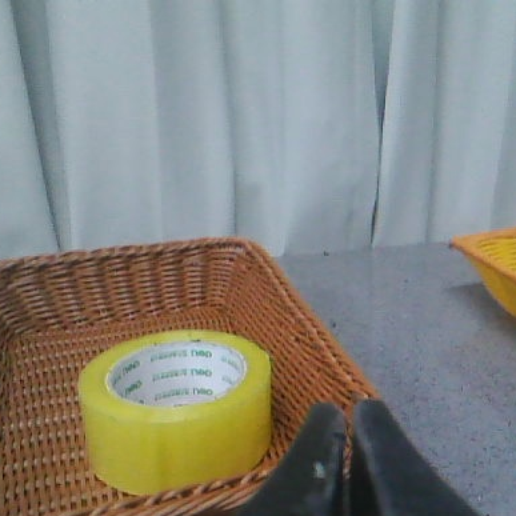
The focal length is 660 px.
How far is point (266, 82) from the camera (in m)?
0.69
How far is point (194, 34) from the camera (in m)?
0.64
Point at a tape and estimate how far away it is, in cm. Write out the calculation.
Location: (211, 430)
Endpoints: (84, 424), (270, 394)
Span in pixels = √((270 − 84)² + (424 − 394)²) = 188 px
Physical span ≈ 10.2 cm
Depth = focal length × physical span ÷ span in pixels = 660 × 10.2 ÷ 188 = 35.8 cm
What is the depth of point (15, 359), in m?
0.50
